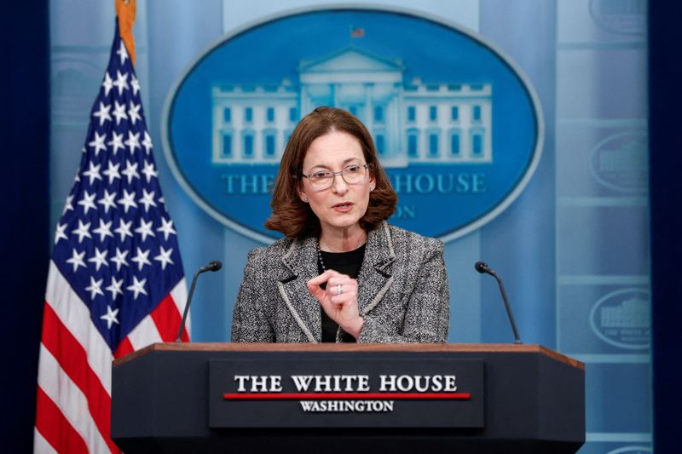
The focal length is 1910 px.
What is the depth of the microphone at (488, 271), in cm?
464.6
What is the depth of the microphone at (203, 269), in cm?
486.3
